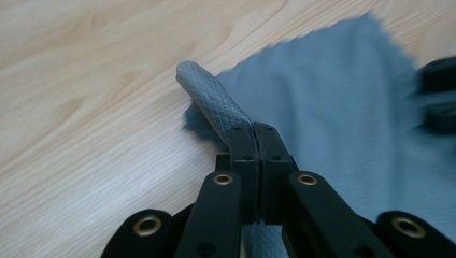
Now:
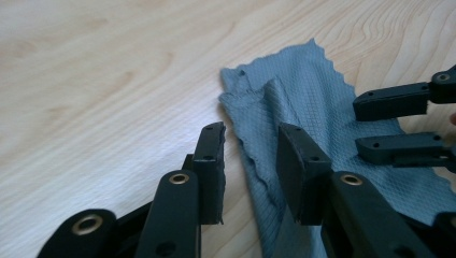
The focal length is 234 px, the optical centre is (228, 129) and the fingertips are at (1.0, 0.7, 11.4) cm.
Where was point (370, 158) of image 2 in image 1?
[439, 126]
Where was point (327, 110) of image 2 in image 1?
[387, 81]
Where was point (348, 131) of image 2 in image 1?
[411, 101]
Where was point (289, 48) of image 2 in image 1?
[343, 22]
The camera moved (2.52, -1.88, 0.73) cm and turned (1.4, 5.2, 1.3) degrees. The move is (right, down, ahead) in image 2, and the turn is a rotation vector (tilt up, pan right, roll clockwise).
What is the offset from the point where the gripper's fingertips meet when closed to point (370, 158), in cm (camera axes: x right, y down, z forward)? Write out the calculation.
In image 1: (439, 126)
Lens distortion: small
Corrected for the turn = (439, 126) rotated by (-1.4, -5.2, -1.3) degrees = (403, 128)
Parallax in x = 403 - 370 = 33 px
Pixels from centre = 403 - 228 = 175 px
Depth = (focal length * move right - pixels from centre * move ahead) / parallax = (234 * 2.52 - 175 * 0.73) / 33 = (589.68 - 127.75) / 33 = 461.93 / 33 = 14.0 cm
Right of the camera = (x - centre x) * depth / focal length = (370 - 228) * 14.0 / 234 = 8.5 cm
Down from the camera = (y - centre y) * depth / focal length = (158 - 129) * 14.0 / 234 = 1.7 cm
Offset = (right, down, depth) - fingertips = (8.5, 1.7, 14.0) - (1.0, 0.7, 11.4) = (7.5, 1.0, 2.6) cm
Is that point where the fingertips would close? no
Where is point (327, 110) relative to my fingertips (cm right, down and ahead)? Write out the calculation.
In image 1: (387, 81)
Lens distortion: small
Corrected for the turn = (387, 81) rotated by (-1.4, -5.2, -1.3) degrees = (356, 86)
Parallax in x = 356 - 327 = 29 px
Pixels from centre = 356 - 228 = 128 px
Depth = (focal length * move right - pixels from centre * move ahead) / parallax = (234 * 2.52 - 128 * 0.73) / 29 = (589.68 - 93.44) / 29 = 496.24 / 29 = 17.1 cm
Right of the camera = (x - centre x) * depth / focal length = (327 - 228) * 17.1 / 234 = 7.2 cm
Down from the camera = (y - centre y) * depth / focal length = (110 - 129) * 17.1 / 234 = -1.4 cm
Offset = (right, down, depth) - fingertips = (7.2, -1.4, 17.1) - (1.0, 0.7, 11.4) = (6.2, -2.1, 5.7) cm
Is that point where the fingertips would close? no
